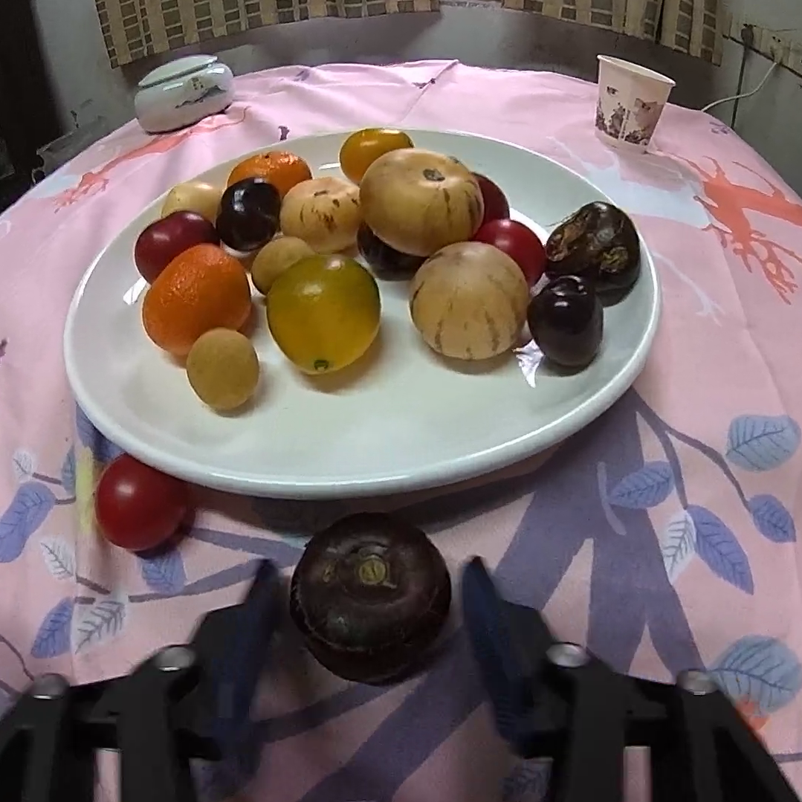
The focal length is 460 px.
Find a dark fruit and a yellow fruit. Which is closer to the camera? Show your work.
Dark fruit: at (369, 580), depth ≈ 10.8 cm
Yellow fruit: at (323, 305), depth ≈ 13.7 cm
Comparison: 10.8 < 13.7
Answer: dark fruit
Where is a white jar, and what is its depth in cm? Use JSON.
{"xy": [186, 91], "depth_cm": 38.7}
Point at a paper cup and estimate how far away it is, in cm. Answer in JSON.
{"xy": [629, 117], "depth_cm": 26.5}
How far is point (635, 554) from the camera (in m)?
0.121
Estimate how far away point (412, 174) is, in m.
0.141
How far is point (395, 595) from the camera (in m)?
0.105
